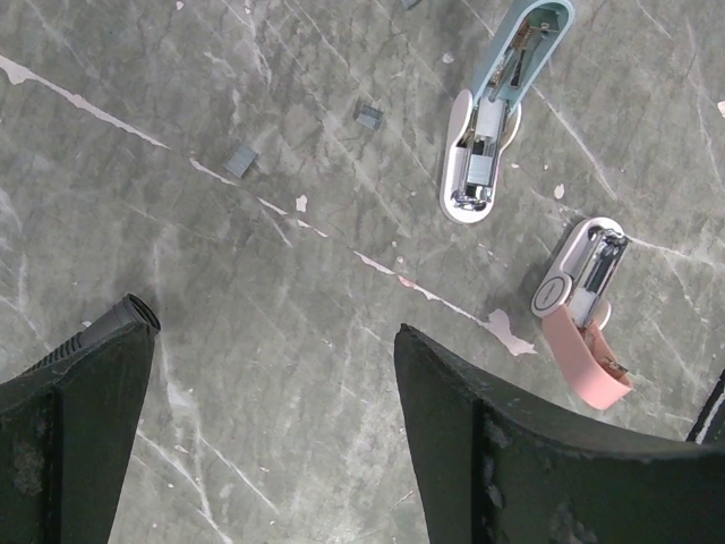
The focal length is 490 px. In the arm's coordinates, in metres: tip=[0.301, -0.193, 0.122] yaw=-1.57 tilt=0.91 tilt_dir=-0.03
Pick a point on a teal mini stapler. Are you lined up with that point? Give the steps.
Teal mini stapler: at (484, 118)
Spot straight below the gripper: (272, 312)
Offset right in the picture ≈ 0.105 m
Offset up in the picture ≈ 0.100 m
Picture right, in the arm's axes = (cos(yaw), sin(yaw)) = (cos(-1.57), sin(-1.57)) = (0.001, -1.000)
Picture up, in the arm's axes = (-sin(yaw), cos(yaw)) = (1.000, 0.001)
Move = offset right · picture right + offset up · picture up = 0.105 · (0.001, -1.000) + 0.100 · (1.000, 0.001) = (0.100, -0.105) m
Goal = tip + move = (0.301, -0.193) + (0.100, -0.105) = (0.401, -0.298) m
Distance to move = √(0.100² + (-0.105)²) = 0.145 m
Lined up (within 0.02 m)? 0.145 ≥ 0.02, so no
